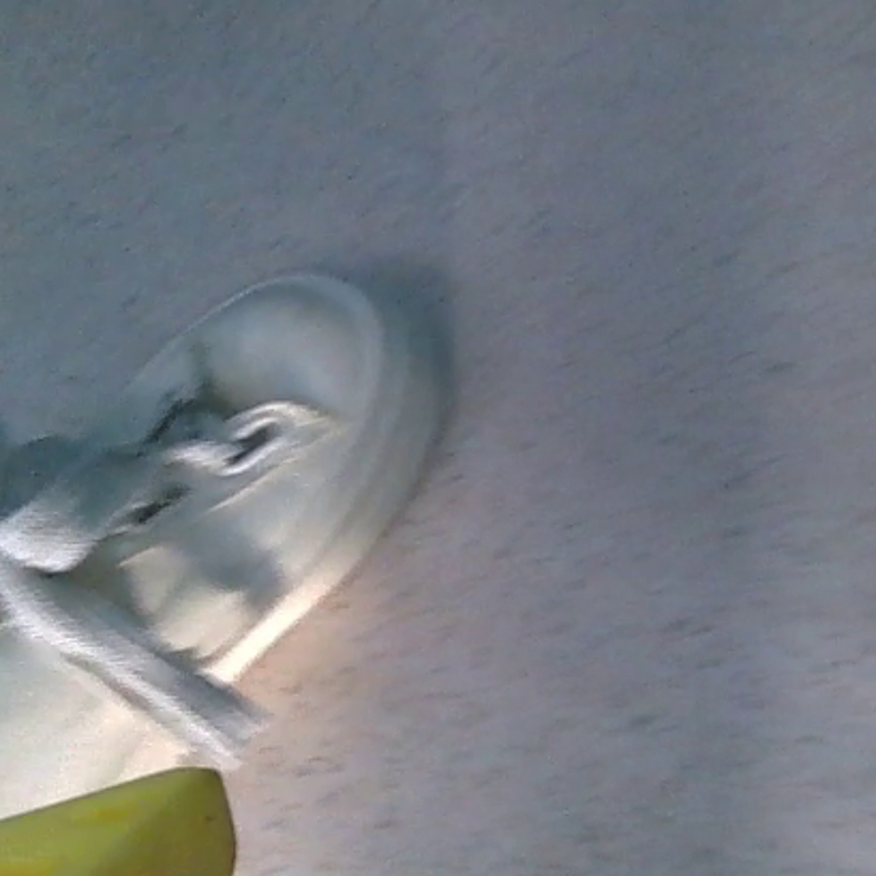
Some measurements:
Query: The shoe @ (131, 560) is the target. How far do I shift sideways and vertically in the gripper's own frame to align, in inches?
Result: left: 4.6 in, then down: 1.7 in
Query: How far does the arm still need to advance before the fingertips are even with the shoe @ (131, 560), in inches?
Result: roughly 5.1 in
